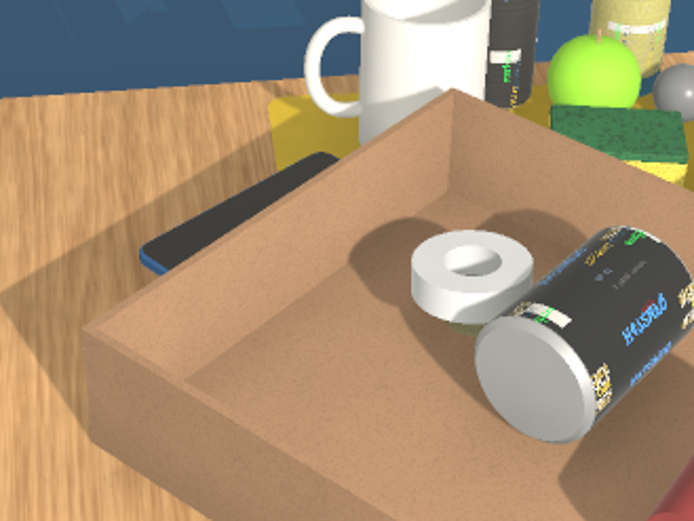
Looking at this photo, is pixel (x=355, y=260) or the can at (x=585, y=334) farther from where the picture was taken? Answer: pixel (x=355, y=260)
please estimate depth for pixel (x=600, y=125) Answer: 40.7 inches
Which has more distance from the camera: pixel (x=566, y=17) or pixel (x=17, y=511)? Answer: pixel (x=566, y=17)
